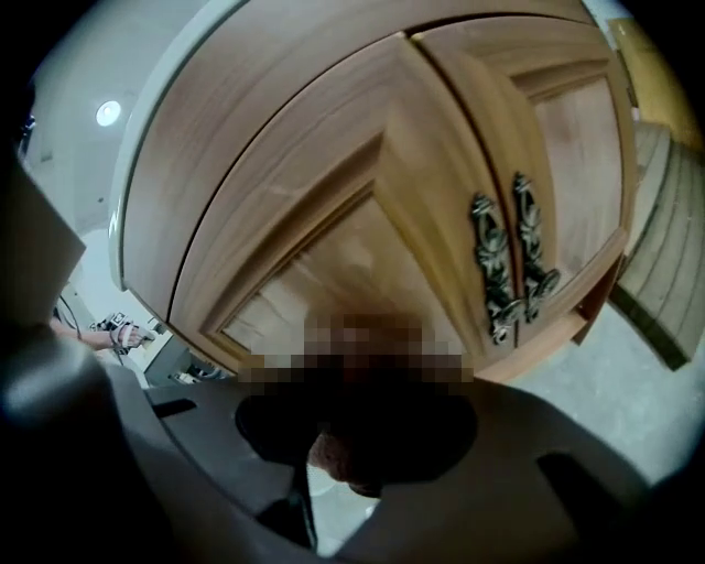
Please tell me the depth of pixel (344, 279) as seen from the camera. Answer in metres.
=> ~0.096 metres.
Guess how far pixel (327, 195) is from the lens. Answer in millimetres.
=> ~69 millimetres.
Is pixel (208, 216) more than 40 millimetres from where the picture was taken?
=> Yes.
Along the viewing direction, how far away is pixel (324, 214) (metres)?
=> ~0.074 metres.
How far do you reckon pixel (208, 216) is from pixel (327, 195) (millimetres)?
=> ~65 millimetres.
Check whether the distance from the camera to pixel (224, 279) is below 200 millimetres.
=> Yes.
